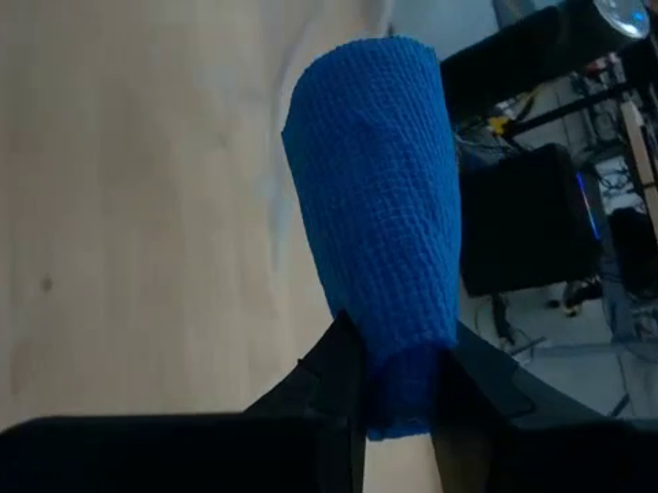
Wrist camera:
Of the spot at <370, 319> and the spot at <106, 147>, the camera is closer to the spot at <370, 319>.
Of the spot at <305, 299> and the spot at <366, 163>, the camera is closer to the spot at <366, 163>.
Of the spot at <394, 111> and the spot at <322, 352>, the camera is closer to the spot at <322, 352>.
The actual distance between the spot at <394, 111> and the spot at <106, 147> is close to 213 mm.
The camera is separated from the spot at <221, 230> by 305 mm.
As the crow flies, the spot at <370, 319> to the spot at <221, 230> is 232 mm.
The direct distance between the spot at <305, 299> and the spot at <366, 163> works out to 252 mm.
